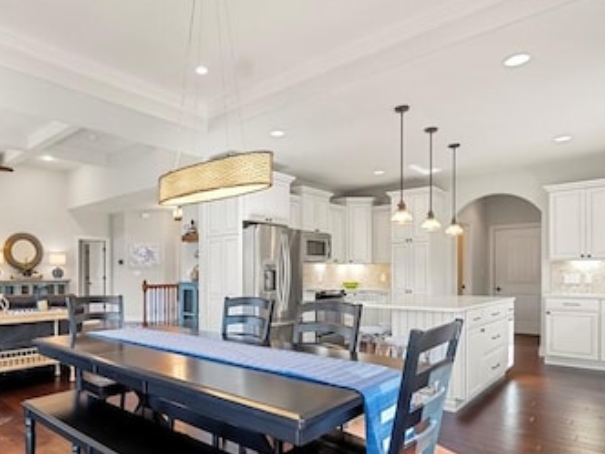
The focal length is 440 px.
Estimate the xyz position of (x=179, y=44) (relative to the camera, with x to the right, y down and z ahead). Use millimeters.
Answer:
(-968, -1360, 3428)

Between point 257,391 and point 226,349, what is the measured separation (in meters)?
0.82

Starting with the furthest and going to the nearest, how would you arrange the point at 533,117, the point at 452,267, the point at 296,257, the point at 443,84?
1. the point at 452,267
2. the point at 296,257
3. the point at 533,117
4. the point at 443,84

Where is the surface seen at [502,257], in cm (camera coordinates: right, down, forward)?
(370, 68, 913)

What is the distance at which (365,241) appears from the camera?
7688mm

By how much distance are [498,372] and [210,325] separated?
129 inches

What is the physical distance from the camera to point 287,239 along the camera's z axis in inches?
228

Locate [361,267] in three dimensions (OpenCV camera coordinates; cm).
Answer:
(98, 78, 814)

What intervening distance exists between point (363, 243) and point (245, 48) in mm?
4666

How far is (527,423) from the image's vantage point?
3641mm

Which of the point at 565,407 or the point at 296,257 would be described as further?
the point at 296,257

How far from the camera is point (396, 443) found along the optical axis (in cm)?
145

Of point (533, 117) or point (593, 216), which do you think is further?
point (593, 216)

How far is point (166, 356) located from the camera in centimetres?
214

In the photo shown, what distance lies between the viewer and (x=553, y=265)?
678cm

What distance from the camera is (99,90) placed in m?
3.74

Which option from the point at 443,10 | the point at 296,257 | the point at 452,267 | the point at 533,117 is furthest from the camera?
the point at 452,267

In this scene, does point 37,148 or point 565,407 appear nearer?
point 565,407

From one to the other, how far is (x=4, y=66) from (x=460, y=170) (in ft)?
19.5

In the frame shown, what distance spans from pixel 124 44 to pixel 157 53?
26 centimetres

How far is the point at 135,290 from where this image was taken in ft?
31.9

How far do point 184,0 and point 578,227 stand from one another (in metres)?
5.63

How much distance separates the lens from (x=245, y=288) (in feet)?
17.3
